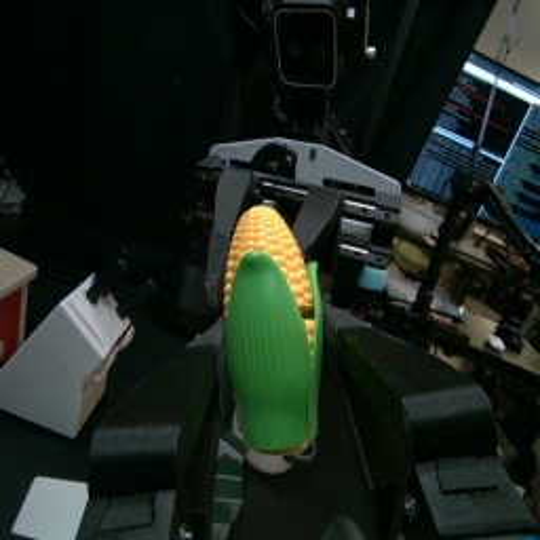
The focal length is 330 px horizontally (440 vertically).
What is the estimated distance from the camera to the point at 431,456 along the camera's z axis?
7.2 cm

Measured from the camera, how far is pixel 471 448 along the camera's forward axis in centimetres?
7.2

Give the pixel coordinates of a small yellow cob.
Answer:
[273,243]

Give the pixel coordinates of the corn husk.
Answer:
(271, 363)

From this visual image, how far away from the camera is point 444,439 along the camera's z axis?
7.2 cm

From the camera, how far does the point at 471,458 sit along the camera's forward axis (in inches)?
2.84

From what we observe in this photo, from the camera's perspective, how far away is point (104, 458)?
70 mm

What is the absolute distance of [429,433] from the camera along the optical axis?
7.2cm
